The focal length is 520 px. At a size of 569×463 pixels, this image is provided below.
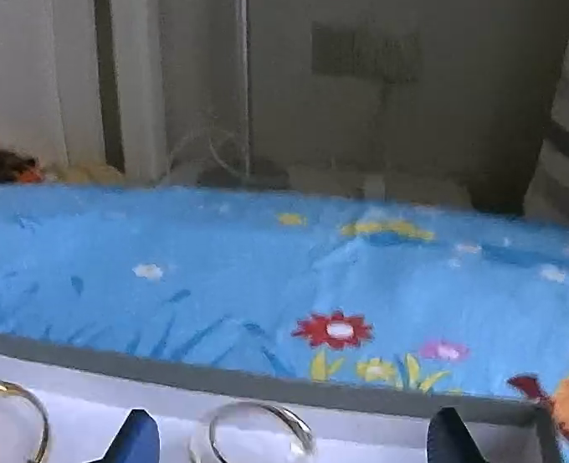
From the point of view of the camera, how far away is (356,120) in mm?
865

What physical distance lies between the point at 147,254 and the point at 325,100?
59.1 centimetres

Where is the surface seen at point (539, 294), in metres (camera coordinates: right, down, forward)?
(0.162, 0.037, 0.299)

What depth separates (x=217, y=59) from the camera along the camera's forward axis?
0.853m

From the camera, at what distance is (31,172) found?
2.722 ft

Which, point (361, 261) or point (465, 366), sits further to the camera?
point (361, 261)

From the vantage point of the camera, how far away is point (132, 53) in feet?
2.718

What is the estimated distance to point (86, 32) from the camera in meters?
0.839

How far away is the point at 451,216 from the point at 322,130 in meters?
0.520

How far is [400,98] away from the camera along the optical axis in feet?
2.735

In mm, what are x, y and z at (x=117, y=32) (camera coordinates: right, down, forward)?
(-285, -349, 814)

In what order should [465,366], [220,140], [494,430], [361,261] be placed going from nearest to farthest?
[494,430]
[465,366]
[361,261]
[220,140]

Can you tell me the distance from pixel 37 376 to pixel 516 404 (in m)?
0.210

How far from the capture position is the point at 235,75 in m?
0.857

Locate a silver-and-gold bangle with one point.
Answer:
[253, 452]

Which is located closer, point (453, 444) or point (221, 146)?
point (453, 444)

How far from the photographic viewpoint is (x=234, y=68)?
85.3 cm

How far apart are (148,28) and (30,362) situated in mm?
733
